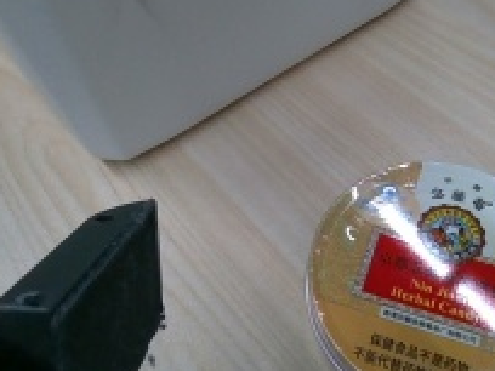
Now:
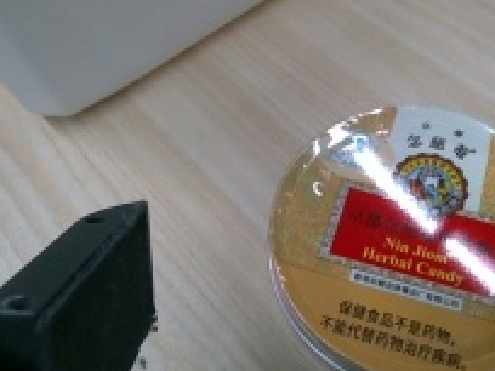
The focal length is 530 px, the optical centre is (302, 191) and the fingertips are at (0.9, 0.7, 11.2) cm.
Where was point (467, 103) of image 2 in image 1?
[484, 159]
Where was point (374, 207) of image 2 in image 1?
[402, 251]
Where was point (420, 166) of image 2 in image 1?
[443, 216]
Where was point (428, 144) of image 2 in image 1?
[449, 196]
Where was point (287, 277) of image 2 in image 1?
[325, 312]
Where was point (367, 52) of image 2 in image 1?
[394, 110]
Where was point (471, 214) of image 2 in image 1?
[488, 260]
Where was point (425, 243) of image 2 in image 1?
[447, 285]
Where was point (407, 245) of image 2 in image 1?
[431, 286]
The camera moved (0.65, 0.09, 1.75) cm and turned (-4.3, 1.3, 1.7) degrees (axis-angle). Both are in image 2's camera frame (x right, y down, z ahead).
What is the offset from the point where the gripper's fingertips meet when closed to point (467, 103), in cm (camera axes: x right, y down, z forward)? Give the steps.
Match in image 1: (484, 159)
Lens distortion: small
Without the rotation = (484, 159) rotated by (4.3, -1.3, -1.7) degrees = (470, 114)
Parallax in y = 114 − 103 = 11 px
Pixels from centre = 114 − 191 = -77 px
Depth = (focal length × move down − pixels from centre × move ahead) ÷ parallax = (530 × 0.09 − (-77) × 1.75) ÷ 11 = (47.7 − (-134.75)) ÷ 11 = 182.45 ÷ 11 = 16.6 cm
Right of the camera = (x − centre x) × depth ÷ focal length = (467 − 302) × 16.6 ÷ 530 = 5.2 cm
Down from the camera = (y − centre y) × depth ÷ focal length = (103 − 191) × 16.6 ÷ 530 = -2.8 cm
From the fingertips = (right, down, depth) − fingertips = (5.2, -2.8, 16.6) − (0.9, 0.7, 11.2) = (4.3, -3.5, 5.4) cm
Between the fingers? no
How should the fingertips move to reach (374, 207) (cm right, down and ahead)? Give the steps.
Match in image 1: (402, 251)
Lens distortion: small
Without the rotation = (402, 251) rotated by (4.3, -1.3, -1.7) degrees = (390, 208)
Parallax in x = 390 − 374 = 16 px
Pixels from centre = 390 − 302 = 88 px
Depth = (focal length × move right − pixels from centre × move ahead) ÷ parallax = (530 × 0.65 − 88 × 1.75) ÷ 16 = (344.5 − 154) ÷ 16 = 190.5 ÷ 16 = 11.9 cm
Right of the camera = (x − centre x) × depth ÷ focal length = (374 − 302) × 11.9 ÷ 530 = 1.6 cm
Down from the camera = (y − centre y) × depth ÷ focal length = (207 − 191) × 11.9 ÷ 530 = 0.4 cm
From the fingertips = (right, down, depth) − fingertips = (1.6, 0.4, 11.9) − (0.9, 0.7, 11.2) = (0.7, -0.3, 0.7) cm
Between the fingers? maybe
